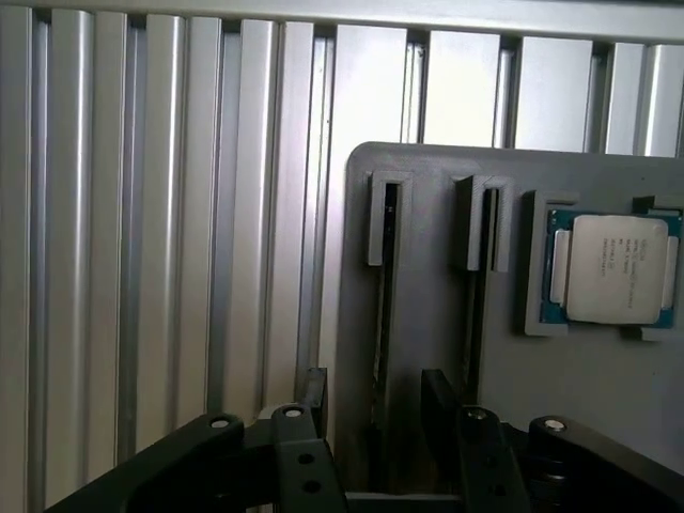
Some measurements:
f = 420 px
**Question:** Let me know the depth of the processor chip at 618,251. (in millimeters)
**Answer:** around 161 millimeters

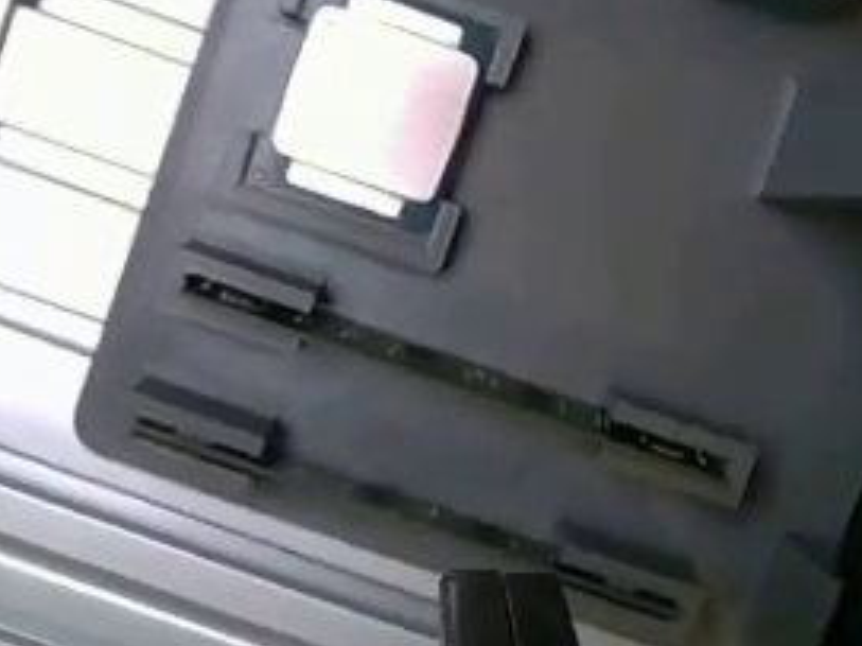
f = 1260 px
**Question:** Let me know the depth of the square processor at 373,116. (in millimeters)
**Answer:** around 298 millimeters

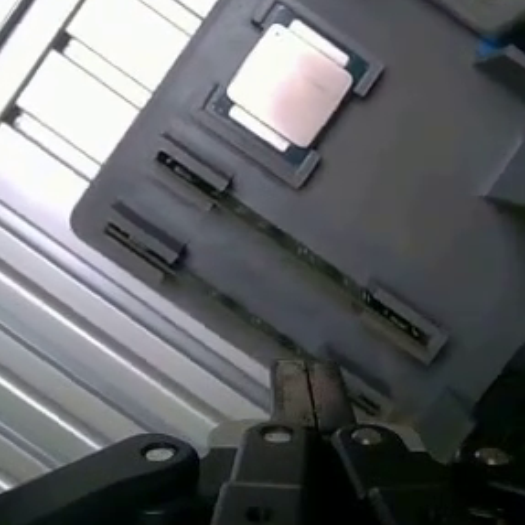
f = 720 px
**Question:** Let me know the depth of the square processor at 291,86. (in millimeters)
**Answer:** around 298 millimeters

